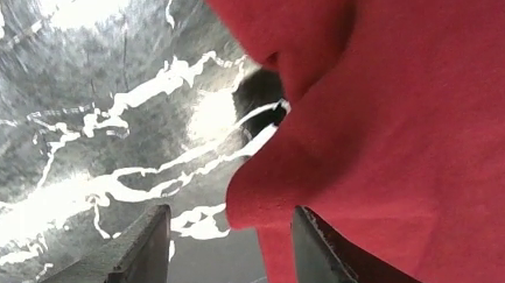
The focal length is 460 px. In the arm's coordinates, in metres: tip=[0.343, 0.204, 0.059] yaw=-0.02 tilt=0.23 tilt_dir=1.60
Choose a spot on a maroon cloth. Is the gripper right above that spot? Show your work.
Maroon cloth: pixel (420, 4)
Going straight down, the gripper lands at: (231, 127)
Error right in the image ≈ 0.060 m
Error up in the image ≈ 0.058 m
Image right, in the arm's axes = (cos(yaw), sin(yaw)) = (cos(-0.02), sin(-0.02)) = (1.000, -0.020)
Image up, in the arm's axes = (-sin(yaw), cos(yaw)) = (0.020, 1.000)
Move = error right × image right + error up × image up = 0.060 × (1.000, -0.020) + 0.058 × (0.020, 1.000) = (0.061, 0.057) m
Goal = tip + move = (0.343, 0.204) + (0.061, 0.057) = (0.404, 0.261) m
Distance to move = √(0.061² + 0.057²) = 0.083 m
Lined up (within 0.02 m)? 0.083 ≥ 0.02, so no
